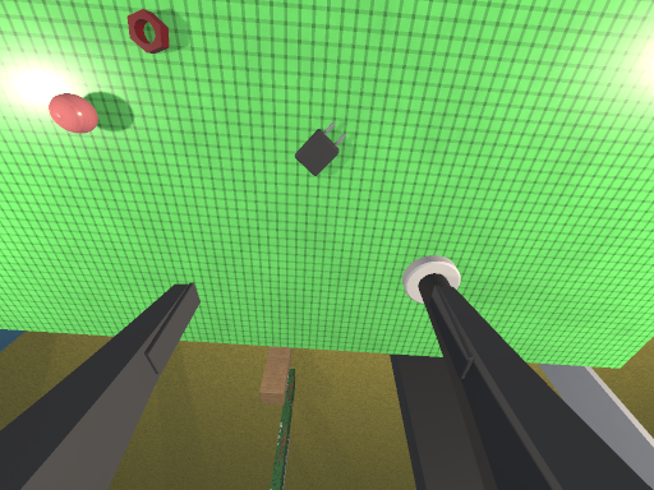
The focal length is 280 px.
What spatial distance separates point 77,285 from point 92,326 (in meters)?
0.108

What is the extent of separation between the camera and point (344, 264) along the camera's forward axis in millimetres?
458

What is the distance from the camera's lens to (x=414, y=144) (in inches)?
13.97

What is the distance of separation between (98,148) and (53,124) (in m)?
0.055

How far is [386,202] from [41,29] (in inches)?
17.40

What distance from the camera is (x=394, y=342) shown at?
55.8 cm

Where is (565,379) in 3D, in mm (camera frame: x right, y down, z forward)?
(1227, 694, 1421)

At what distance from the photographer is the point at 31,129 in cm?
35.4

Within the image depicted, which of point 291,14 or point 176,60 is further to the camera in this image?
point 176,60

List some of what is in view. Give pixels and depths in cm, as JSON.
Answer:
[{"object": "nut", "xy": [139, 36], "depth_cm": 29.1}, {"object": "ball", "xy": [73, 112], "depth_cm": 30.8}, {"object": "plug", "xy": [318, 151], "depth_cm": 34.6}]

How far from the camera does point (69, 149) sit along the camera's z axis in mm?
367

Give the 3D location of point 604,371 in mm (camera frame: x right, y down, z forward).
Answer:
(1881, 861, 1868)

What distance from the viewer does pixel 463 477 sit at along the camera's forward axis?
1100mm

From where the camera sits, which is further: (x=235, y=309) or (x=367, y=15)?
(x=235, y=309)

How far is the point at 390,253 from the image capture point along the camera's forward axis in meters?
0.444

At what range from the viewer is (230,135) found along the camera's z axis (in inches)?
13.91

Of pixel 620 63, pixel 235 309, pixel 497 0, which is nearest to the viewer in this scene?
pixel 497 0

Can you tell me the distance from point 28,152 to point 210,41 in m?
0.297
